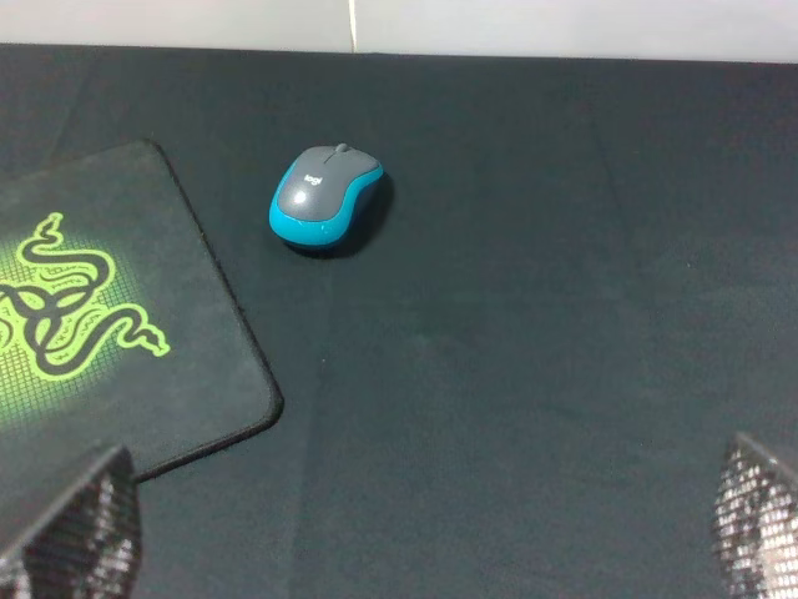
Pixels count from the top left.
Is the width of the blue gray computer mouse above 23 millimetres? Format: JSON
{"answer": true}
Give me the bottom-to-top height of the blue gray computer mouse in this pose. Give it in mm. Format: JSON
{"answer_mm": 43}
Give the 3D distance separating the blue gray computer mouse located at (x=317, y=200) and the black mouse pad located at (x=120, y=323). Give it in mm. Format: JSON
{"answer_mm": 144}
